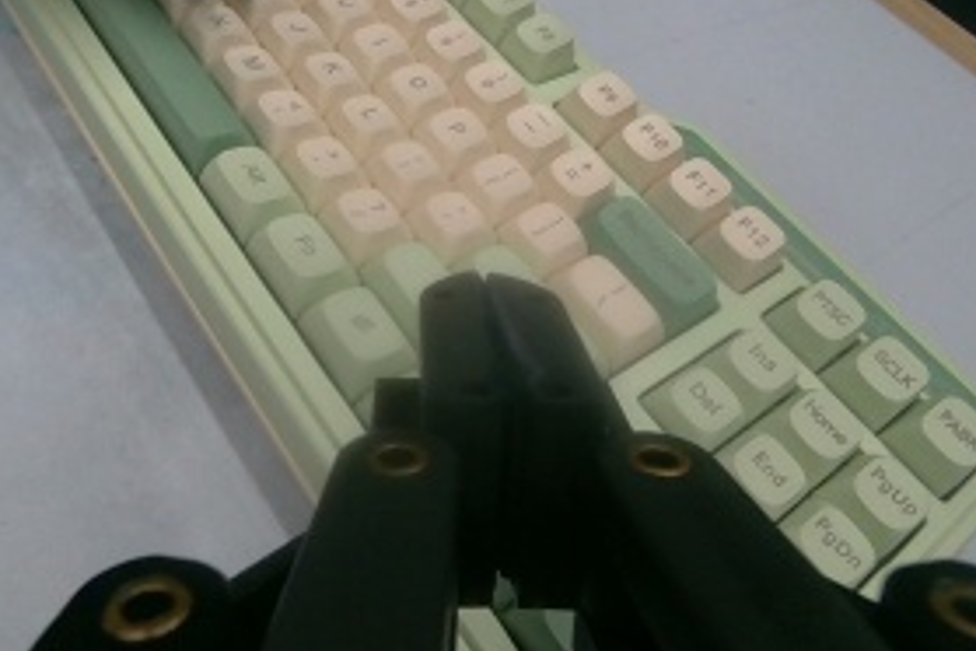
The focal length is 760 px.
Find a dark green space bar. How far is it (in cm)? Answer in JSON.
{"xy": [190, 106], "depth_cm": 18.7}
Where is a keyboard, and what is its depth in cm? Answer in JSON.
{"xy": [365, 131], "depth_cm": 19.4}
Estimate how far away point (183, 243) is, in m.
0.175
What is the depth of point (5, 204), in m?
0.191
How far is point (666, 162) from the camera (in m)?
0.205
